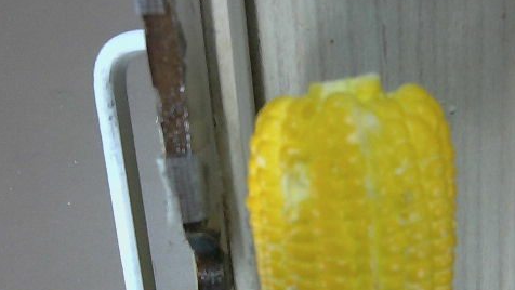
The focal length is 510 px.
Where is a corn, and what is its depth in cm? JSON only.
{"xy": [353, 253], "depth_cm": 11.1}
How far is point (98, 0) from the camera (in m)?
0.320
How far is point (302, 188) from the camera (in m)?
0.110
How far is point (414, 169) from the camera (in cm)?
11.2
